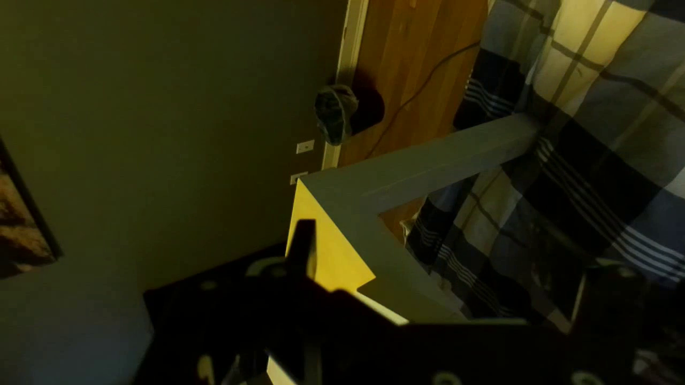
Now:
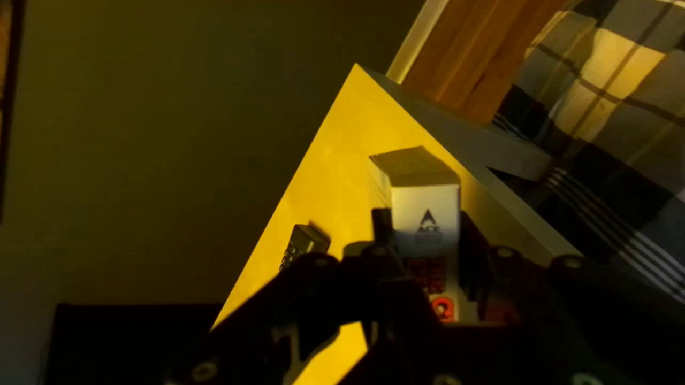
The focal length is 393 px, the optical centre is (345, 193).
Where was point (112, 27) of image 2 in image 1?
[58, 50]
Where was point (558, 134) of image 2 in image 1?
[539, 101]
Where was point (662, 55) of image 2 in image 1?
[639, 14]
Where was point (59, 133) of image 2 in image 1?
[68, 166]
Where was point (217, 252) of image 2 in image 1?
[254, 208]
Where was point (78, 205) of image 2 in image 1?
[117, 216]
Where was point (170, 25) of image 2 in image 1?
[112, 24]
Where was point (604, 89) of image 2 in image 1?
[580, 52]
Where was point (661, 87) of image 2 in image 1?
[641, 58]
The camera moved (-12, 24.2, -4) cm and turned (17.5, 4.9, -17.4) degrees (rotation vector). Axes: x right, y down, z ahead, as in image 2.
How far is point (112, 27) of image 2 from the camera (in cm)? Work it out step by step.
Match in image 1: (58, 50)
Lens distortion: small
Corrected for the turn = (58, 50) rotated by (-17.5, -4.9, 17.4) degrees = (72, 90)
Shift in y = 90 - 27 = 63 px
Pixels from centre = 90 - 193 = -103 px
Depth = (focal length * move down - pixels from centre * move ahead) / shift = (393 * 24.2 - (-103) * (-4)) / 63 = (9510.6 - 412) / 63 = 9098.6 / 63 = 144.4 cm
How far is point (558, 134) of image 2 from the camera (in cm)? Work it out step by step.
Match in image 1: (539, 101)
Lens distortion: small
Corrected for the turn = (539, 101) rotated by (-17.5, -4.9, 17.4) degrees = (499, 277)
Shift in y = 277 - 134 = 143 px
Pixels from centre = 277 - 193 = 84 px
Depth = (focal length * move down - pixels from centre * move ahead) / shift = (393 * 24.2 - 84 * (-4)) / 143 = (9510.6 - (-336)) / 143 = 9846.6 / 143 = 68.9 cm
